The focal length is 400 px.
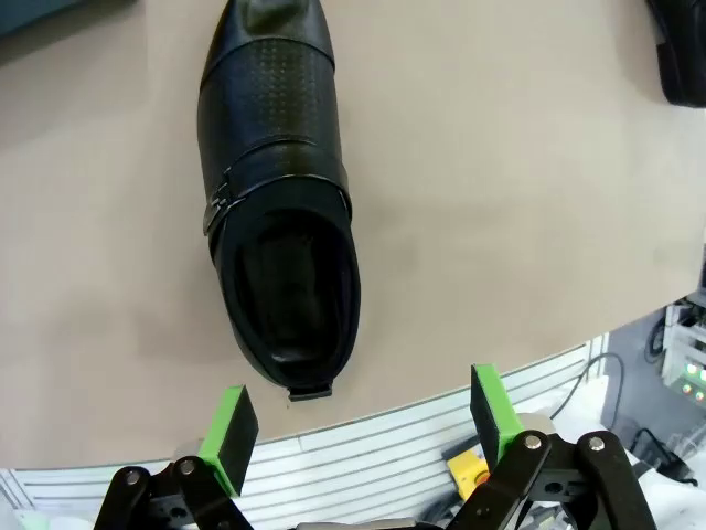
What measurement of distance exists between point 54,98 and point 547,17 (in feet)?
1.351

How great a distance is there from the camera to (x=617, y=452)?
8.1 centimetres

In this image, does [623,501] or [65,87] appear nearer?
[623,501]

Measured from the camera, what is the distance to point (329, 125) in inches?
8.54

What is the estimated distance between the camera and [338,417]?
0.333 meters

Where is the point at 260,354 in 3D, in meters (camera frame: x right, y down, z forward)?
(-0.051, 0.045, 0.210)

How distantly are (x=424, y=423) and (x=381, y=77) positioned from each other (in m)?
0.448

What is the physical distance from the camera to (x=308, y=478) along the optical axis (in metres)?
0.511

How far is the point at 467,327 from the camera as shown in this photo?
0.341m

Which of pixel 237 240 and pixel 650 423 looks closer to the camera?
pixel 237 240

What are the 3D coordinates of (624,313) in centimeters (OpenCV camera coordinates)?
(32.5, 5.0, 40.3)

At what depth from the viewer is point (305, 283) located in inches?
8.24

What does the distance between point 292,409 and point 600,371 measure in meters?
0.574

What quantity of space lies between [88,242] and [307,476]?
42.4 cm

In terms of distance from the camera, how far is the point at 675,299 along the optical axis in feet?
1.425

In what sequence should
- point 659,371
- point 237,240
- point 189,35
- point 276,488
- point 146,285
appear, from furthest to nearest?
1. point 659,371
2. point 276,488
3. point 146,285
4. point 189,35
5. point 237,240

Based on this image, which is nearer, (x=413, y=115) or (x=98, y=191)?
(x=98, y=191)

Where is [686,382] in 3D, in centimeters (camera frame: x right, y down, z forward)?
(205.6, 68.8, 179.3)

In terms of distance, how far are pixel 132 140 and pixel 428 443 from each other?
1.731 ft

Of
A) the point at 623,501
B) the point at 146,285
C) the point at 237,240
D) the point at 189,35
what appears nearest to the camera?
the point at 623,501

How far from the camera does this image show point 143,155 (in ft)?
0.788

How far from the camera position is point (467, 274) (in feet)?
1.072

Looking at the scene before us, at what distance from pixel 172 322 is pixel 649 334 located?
2.330 meters
